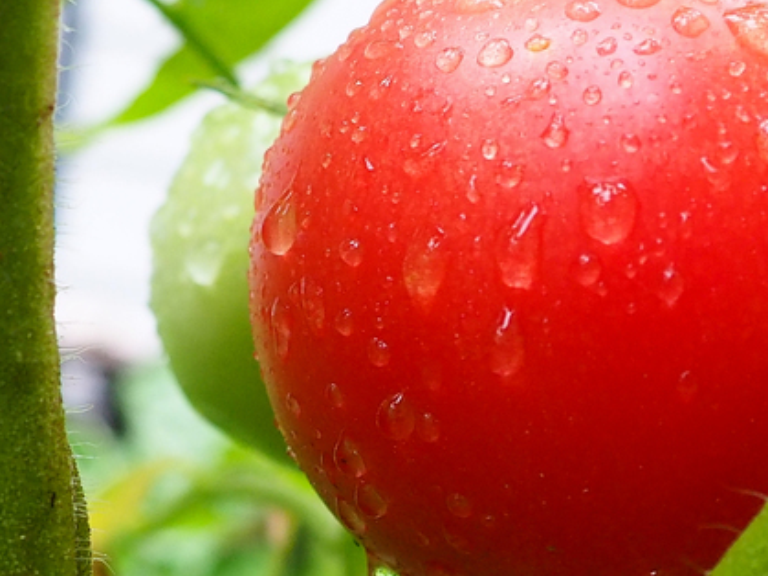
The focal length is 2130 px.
Please estimate how far the water droplet on tomato at (521, 250) lies from the unripe green tomato at (217, 268). No need to be exact. Don't use digits. -> Five inches.
Need to know the nearer one: the water droplet on tomato at (521, 250) or the unripe green tomato at (217, 268). -> The water droplet on tomato.
